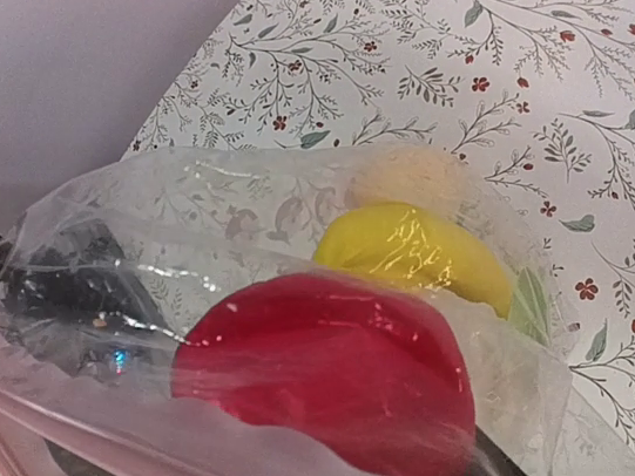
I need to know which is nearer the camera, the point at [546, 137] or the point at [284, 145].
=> The point at [546, 137]
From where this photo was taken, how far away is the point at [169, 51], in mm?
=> 538 millimeters
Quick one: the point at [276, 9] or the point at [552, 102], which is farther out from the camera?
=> The point at [276, 9]
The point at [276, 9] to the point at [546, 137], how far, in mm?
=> 378 millimeters
